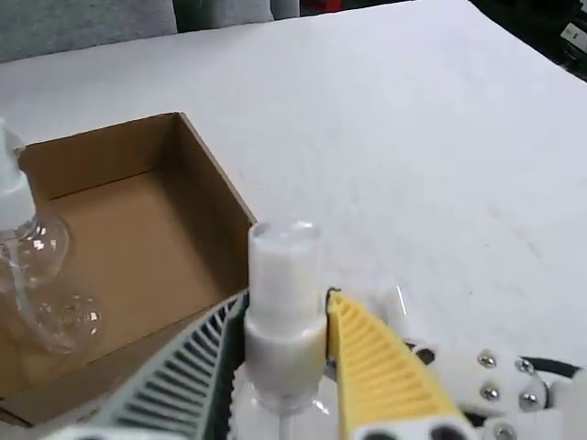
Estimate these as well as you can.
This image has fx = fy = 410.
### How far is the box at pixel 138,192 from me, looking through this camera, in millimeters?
The depth is 317 millimeters.

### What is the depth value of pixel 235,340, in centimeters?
Looks like 10.8 centimeters.

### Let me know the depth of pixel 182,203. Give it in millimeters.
Pixel 182,203 sits about 317 millimeters away.

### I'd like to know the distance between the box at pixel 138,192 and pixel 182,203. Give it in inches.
Close to 1.4 inches.

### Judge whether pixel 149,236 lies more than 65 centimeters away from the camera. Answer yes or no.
no

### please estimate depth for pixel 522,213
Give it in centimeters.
Looks like 37.3 centimeters.

